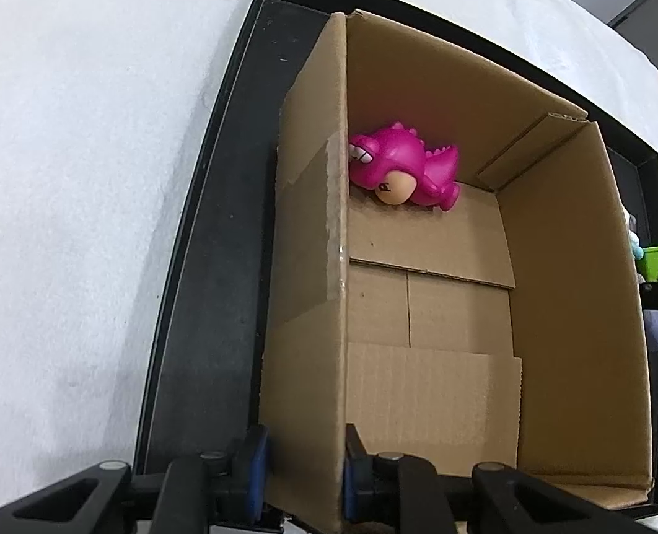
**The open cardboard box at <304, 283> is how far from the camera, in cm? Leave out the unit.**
15.8

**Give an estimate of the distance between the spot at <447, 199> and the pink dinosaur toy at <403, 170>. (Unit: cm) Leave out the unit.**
3.6

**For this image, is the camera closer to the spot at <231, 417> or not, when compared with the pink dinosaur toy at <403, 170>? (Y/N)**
Y

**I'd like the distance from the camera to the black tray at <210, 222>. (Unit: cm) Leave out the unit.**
22.9

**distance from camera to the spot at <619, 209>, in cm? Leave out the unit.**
19.4

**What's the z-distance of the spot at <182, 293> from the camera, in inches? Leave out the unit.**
8.3

